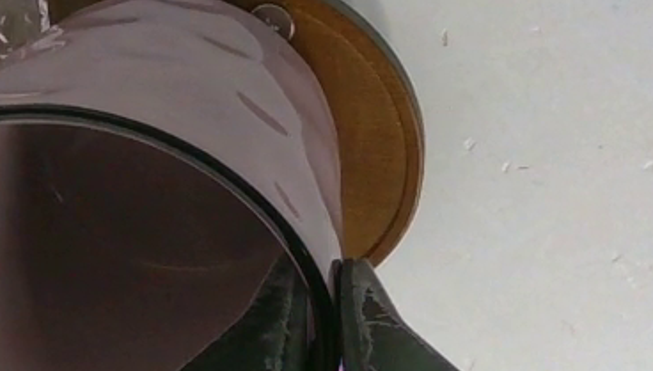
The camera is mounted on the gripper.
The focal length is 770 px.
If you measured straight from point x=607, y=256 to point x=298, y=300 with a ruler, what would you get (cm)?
about 15.5 centimetres
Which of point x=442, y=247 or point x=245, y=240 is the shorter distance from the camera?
point x=245, y=240
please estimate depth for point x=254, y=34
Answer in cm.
about 17.9 centimetres
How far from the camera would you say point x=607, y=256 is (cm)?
about 24.1 centimetres
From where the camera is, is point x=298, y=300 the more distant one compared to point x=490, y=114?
no
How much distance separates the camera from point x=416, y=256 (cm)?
about 25.1 centimetres
